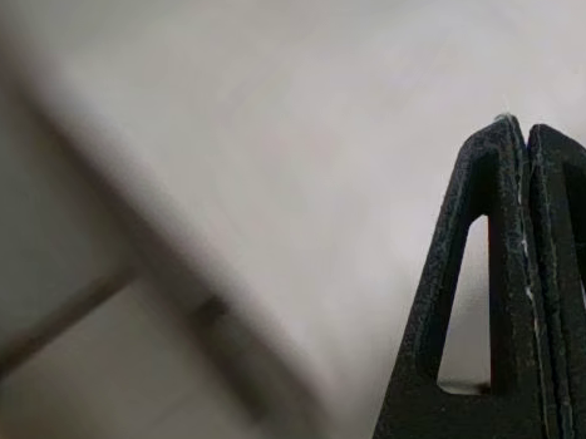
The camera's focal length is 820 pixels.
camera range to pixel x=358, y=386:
0.330m
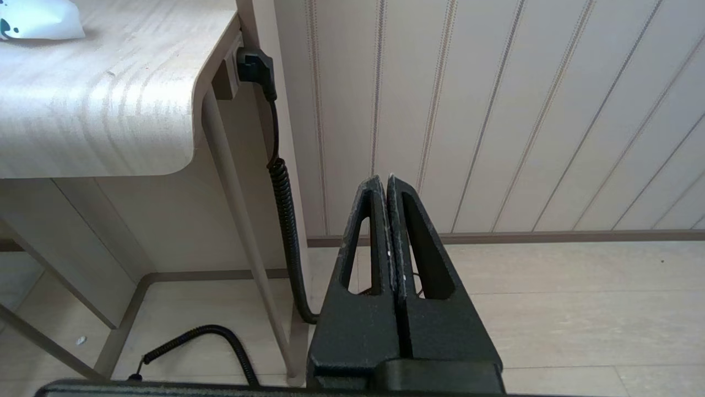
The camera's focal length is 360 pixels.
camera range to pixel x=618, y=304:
0.943m
